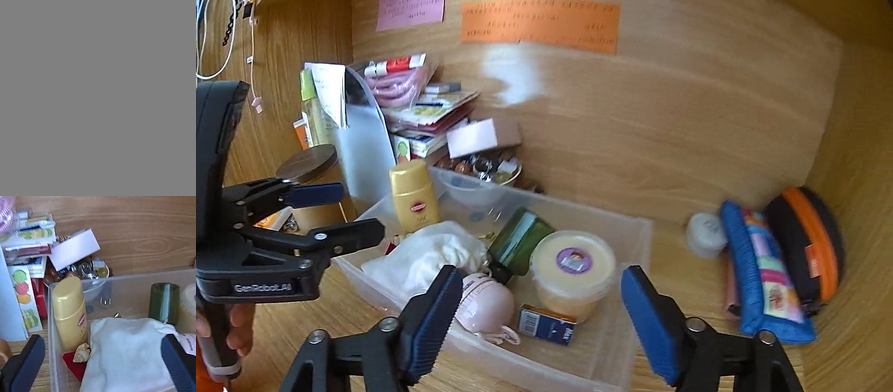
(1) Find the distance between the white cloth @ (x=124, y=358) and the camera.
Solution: Approx. 14.7 centimetres
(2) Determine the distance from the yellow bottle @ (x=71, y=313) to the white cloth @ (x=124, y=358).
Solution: Approx. 6.8 centimetres
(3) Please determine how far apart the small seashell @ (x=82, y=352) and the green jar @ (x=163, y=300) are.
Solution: Approx. 11.5 centimetres
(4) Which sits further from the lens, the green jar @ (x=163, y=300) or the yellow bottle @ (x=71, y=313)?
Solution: The green jar
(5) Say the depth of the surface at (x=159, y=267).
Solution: Approx. 40.4 centimetres
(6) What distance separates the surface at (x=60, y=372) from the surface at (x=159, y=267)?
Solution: Approx. 33.3 centimetres
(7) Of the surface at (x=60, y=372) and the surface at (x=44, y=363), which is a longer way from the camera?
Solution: The surface at (x=44, y=363)
